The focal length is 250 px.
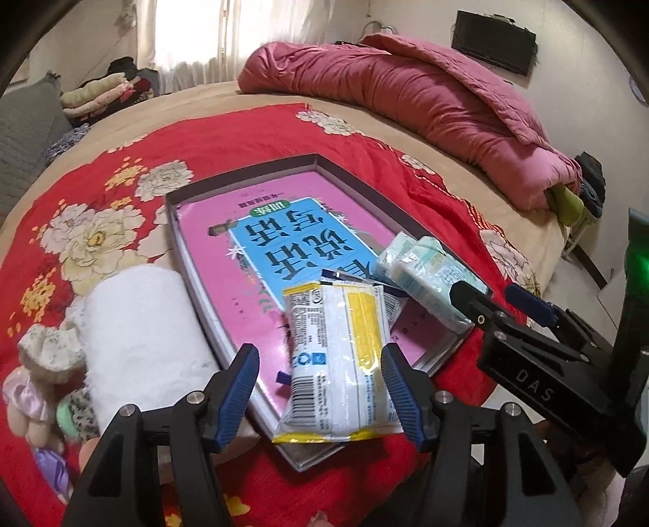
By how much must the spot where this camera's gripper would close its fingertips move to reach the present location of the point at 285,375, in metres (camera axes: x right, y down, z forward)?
(-0.023, 0.024, 0.019)

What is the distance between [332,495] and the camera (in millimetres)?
121

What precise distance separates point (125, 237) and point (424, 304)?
1.128ft

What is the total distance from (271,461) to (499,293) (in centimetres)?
29.0

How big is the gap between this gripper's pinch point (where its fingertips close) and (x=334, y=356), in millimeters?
12

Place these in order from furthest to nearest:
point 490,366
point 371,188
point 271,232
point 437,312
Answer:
point 371,188 → point 271,232 → point 437,312 → point 490,366

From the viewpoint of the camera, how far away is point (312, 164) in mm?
345

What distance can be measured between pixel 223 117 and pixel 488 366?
713 millimetres

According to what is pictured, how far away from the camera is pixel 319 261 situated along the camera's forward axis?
23.9 cm

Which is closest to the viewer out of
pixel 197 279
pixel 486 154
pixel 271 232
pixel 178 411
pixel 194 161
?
pixel 178 411

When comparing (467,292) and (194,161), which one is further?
(194,161)

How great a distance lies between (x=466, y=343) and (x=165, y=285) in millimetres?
243

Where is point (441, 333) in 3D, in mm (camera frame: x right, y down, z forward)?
(107, 46, 204)

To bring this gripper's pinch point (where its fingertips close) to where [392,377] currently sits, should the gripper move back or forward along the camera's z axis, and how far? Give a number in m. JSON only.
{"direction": "back", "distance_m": 0.032}

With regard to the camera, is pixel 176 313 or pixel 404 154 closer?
pixel 176 313

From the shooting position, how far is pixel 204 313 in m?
0.171

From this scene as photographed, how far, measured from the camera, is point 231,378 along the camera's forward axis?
8.6cm

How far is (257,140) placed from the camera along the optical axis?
43.5cm

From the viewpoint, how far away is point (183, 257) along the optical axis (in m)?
0.201

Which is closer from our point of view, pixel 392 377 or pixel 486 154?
pixel 392 377

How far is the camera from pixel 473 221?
0.331m

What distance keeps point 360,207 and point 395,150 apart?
0.258 metres

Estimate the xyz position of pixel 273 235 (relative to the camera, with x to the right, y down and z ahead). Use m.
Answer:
(-0.051, -0.050, 0.254)

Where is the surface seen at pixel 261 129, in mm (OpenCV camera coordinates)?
(-135, -346, 472)

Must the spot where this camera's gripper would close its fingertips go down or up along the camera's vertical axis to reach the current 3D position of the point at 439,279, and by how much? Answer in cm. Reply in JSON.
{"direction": "up", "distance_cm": 3.7}

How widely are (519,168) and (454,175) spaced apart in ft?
0.513

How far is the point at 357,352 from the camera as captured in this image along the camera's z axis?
0.139 m
